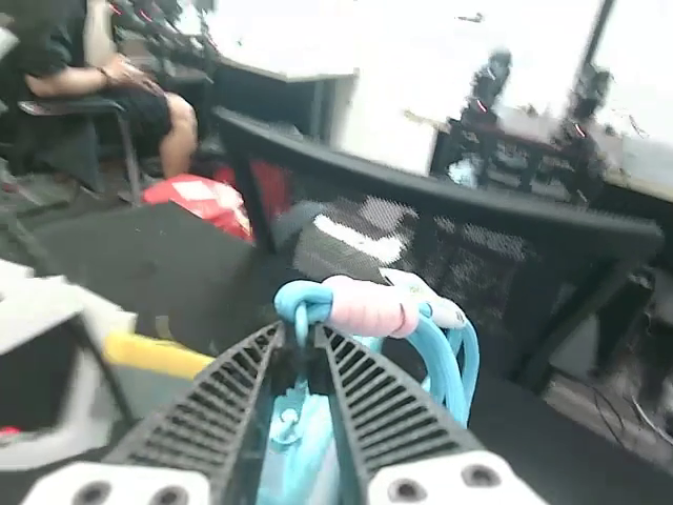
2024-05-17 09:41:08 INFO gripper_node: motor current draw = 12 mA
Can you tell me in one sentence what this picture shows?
A gripper with ribbed black fingers is at a light blue cord handle with a pink wrap, with a black mesh-backed chair behind it.
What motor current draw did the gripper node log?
The logged motor current draw was 12 mA.
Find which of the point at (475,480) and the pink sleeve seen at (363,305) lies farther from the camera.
The pink sleeve seen at (363,305) is deeper.
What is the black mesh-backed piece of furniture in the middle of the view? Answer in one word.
Chair
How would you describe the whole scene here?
In the foreground, a gripper's ribbed fingers are at the light blue corded handle of something, in front of a black chair with a mesh back. Behind it is a bright, blurry room with white-topped tables and dark equipment. A person in dark shorts sits at the upper left, near a red and white bag.
